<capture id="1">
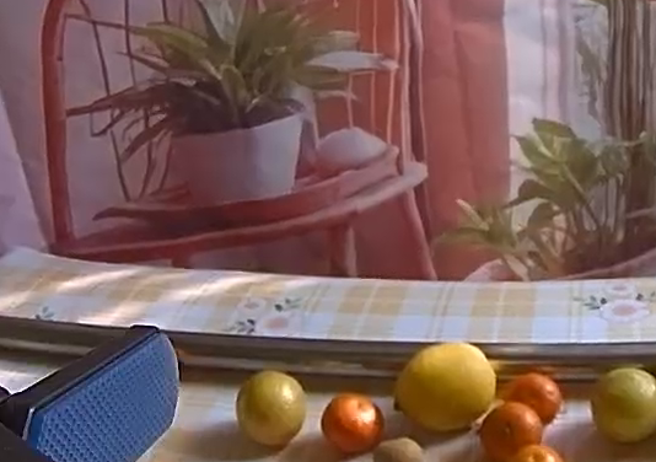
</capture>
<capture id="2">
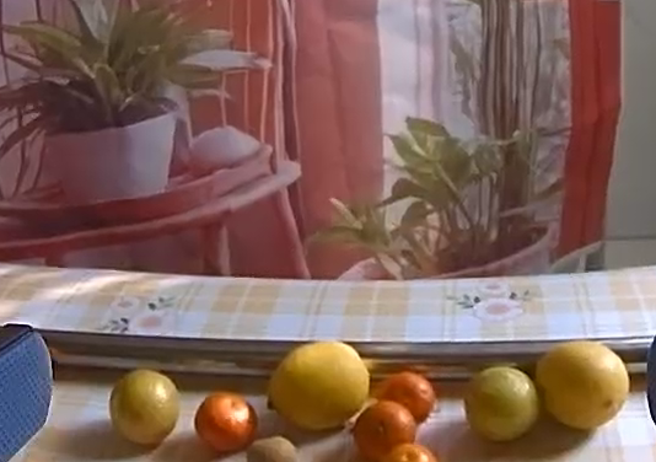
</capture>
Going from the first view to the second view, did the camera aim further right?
yes
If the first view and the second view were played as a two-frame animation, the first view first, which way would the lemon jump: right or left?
left
